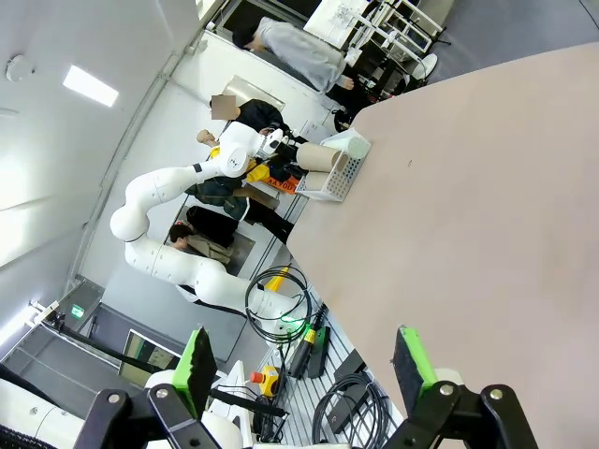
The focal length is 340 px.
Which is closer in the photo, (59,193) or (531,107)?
(531,107)

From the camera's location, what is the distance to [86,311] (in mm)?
3883

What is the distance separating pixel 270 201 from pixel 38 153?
2538mm

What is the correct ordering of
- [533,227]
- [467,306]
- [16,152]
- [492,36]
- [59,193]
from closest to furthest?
[533,227], [467,306], [16,152], [492,36], [59,193]

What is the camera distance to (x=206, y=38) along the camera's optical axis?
3704 mm

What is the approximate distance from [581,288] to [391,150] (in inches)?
23.99

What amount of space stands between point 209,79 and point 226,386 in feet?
12.283

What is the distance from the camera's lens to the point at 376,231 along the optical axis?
0.683 meters

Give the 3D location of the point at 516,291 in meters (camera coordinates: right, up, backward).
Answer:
(0.239, -0.062, -0.321)

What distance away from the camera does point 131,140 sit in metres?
3.733

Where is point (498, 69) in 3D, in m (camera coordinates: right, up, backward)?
(0.375, 0.313, -0.513)

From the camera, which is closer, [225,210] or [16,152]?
[16,152]

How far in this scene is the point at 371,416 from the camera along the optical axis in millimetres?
616

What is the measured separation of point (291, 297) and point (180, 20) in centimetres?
354.9

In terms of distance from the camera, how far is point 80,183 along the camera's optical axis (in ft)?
10.165

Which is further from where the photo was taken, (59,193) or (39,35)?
(59,193)

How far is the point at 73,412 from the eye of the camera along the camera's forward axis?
7.052 ft

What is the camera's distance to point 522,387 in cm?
25.6

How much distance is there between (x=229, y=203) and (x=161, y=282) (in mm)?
1371

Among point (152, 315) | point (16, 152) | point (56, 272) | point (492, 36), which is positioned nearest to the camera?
point (16, 152)

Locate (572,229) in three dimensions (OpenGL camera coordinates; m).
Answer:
(0.290, 0.006, -0.279)

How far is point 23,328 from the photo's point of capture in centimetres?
258.2

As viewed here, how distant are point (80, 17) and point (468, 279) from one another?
2695 millimetres
